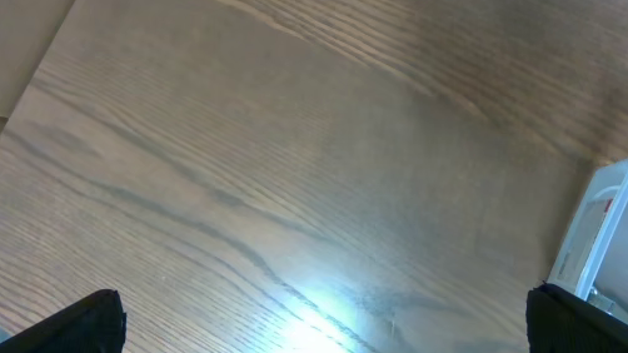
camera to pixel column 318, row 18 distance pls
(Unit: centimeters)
Roughly 45.4 centimetres.
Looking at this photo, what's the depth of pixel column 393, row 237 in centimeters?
About 41.5 centimetres from the camera.
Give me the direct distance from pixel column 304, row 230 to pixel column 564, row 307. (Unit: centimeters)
Straight line: 36.0 centimetres.
